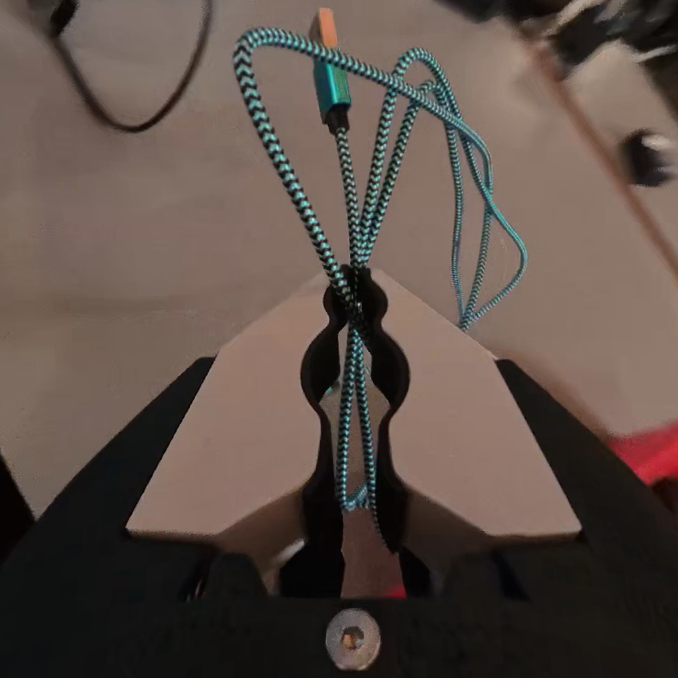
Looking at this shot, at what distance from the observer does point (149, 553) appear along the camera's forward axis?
0.214 feet

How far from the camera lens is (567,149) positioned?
0.483m

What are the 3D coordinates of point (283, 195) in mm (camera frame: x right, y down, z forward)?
(-42, -111, 358)

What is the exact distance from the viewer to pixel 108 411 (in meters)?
0.285

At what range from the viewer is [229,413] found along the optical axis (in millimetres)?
85

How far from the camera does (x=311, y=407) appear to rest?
0.281ft

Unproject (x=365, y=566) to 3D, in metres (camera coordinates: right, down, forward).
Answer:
(0.018, 0.145, 0.312)

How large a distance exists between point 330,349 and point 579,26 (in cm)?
58.9

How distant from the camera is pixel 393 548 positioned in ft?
0.953

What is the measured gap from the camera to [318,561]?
11.84 inches

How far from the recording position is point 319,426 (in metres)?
0.082

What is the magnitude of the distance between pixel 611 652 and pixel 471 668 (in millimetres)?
15

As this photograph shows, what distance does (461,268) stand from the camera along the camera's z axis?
39.8cm

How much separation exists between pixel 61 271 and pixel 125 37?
0.190 meters

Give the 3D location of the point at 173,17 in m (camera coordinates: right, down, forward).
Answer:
(-0.129, -0.253, 0.363)
